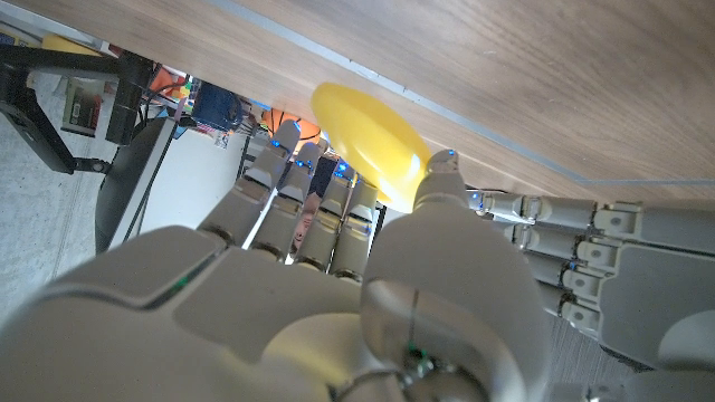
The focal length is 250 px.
At what distance from the camera does the surface at (631, 276) appear?
142 mm.
Would the surface at (585, 242) be farther from the viewpoint than the surface at (318, 20)?
No.
Is the surface at (458, 57) nearer the camera than the surface at (618, 179), or is it the reverse?
The surface at (458, 57).
How far into the scene is the surface at (528, 206), counting from the camera?
189 mm.
